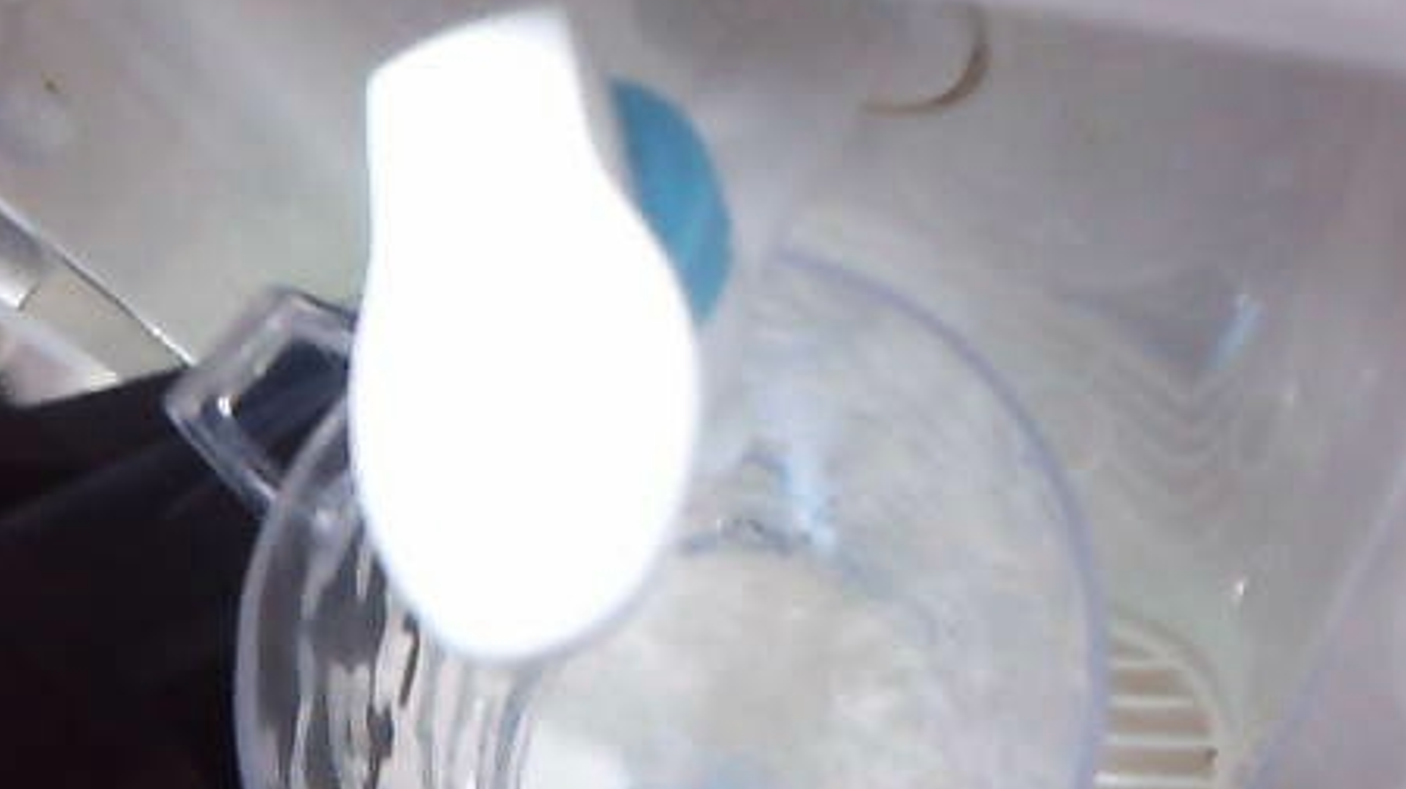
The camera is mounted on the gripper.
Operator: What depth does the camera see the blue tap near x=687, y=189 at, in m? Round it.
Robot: 0.11 metres
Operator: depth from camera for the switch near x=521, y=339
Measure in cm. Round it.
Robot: 8 centimetres
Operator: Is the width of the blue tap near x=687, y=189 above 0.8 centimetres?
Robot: Yep
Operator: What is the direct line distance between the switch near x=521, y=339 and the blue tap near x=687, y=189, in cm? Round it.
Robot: 4 centimetres
